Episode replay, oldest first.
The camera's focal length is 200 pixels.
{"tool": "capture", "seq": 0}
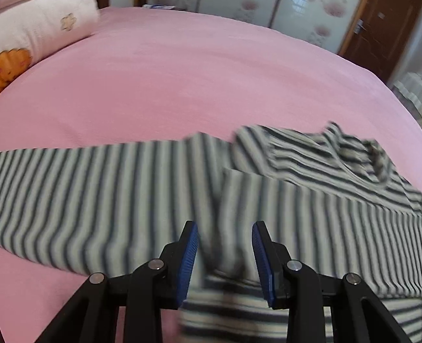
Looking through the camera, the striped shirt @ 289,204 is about 15 centimetres away.
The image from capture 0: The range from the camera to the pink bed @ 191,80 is 29 centimetres.
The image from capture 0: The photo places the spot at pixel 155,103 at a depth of 24 centimetres.
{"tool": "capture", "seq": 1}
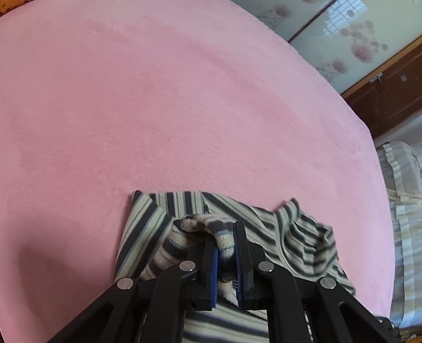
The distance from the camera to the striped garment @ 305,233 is 26 centimetres.
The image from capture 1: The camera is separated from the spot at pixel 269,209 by 25 centimetres.
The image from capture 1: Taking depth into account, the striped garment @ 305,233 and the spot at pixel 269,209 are 7 centimetres apart.
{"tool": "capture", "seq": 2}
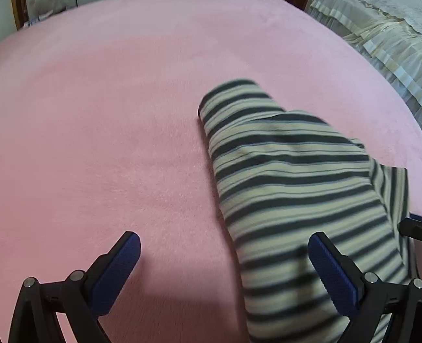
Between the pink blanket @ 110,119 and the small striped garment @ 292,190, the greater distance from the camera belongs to the pink blanket.
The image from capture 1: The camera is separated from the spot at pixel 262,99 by 39 centimetres.
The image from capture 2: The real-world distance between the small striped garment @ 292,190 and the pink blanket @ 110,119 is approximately 19 centimetres.
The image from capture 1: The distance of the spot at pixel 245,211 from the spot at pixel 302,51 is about 174 centimetres.
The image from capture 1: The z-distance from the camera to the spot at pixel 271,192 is 27 centimetres.
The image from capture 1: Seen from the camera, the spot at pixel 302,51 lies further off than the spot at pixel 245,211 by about 114 centimetres.
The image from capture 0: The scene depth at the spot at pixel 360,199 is 18 centimetres.
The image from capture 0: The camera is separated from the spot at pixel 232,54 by 42 centimetres.
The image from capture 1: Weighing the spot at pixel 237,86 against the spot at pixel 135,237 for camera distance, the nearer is the spot at pixel 135,237.
